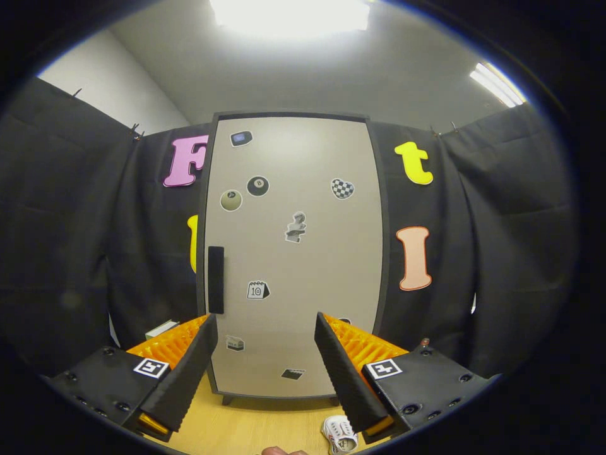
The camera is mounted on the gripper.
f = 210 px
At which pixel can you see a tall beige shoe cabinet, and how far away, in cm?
(299,253), 37 cm
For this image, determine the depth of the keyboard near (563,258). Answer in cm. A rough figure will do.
This photo doesn't show any keyboard.
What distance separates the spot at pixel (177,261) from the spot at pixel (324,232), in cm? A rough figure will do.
distance from the spot at pixel (177,261) to the spot at pixel (324,232) is roughly 67 cm
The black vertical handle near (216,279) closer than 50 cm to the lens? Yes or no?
Yes.
